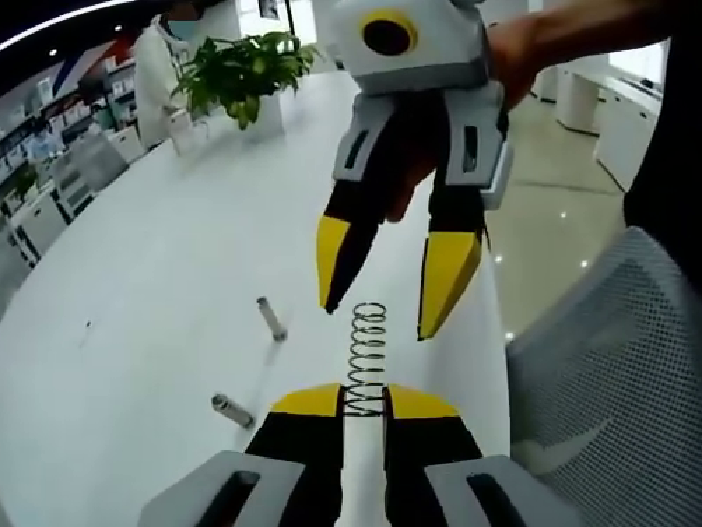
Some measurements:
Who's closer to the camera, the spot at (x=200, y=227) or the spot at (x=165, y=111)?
The spot at (x=200, y=227), I think.
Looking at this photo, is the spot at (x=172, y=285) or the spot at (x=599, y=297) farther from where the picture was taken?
That's the spot at (x=172, y=285).
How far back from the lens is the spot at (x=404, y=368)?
Depth: 25.8 cm.
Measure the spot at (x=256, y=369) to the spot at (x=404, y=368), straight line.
Estimated: 14.6 cm.
